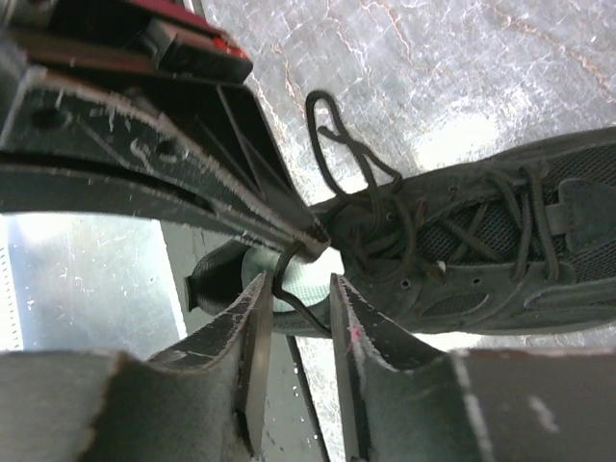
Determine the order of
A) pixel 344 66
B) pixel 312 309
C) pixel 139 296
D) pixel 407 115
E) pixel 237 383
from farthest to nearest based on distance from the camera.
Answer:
pixel 139 296, pixel 344 66, pixel 407 115, pixel 312 309, pixel 237 383

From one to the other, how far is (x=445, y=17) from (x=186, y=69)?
0.20 m

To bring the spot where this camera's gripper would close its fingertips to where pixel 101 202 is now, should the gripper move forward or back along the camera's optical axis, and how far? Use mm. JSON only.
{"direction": "back", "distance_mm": 29}

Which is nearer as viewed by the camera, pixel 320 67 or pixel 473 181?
pixel 473 181

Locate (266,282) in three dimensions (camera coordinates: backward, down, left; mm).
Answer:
(-135, 18, 14)

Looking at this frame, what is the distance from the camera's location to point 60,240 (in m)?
0.49

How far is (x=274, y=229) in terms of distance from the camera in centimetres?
14.8

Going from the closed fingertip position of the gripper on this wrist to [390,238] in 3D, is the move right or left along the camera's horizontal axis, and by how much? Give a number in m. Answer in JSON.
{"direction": "right", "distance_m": 0.038}

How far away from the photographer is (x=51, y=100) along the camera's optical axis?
0.09 meters

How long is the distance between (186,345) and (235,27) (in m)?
0.34

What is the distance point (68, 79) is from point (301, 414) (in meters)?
0.29

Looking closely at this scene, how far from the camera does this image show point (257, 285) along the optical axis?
13.2 cm

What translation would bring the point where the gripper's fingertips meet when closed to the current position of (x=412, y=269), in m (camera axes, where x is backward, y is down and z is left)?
(-0.012, -0.005, -0.047)

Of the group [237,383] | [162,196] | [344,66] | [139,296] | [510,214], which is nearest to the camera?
[237,383]

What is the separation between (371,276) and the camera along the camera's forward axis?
16.1 cm

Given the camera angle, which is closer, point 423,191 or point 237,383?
point 237,383

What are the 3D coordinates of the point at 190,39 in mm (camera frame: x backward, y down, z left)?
(-126, -65, 39)

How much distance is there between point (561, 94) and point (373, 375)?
23.5 centimetres

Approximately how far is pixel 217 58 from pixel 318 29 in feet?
0.64

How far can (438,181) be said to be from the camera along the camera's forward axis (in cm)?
17.3

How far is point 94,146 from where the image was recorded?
0.10 meters

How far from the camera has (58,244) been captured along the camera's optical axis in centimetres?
49.5

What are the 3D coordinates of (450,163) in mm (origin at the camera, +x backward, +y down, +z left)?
(-248, -46, -96)

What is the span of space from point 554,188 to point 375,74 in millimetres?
163

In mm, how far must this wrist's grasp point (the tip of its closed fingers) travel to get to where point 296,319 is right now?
62

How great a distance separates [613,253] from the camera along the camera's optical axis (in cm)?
15.0

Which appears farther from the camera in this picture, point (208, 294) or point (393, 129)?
point (393, 129)
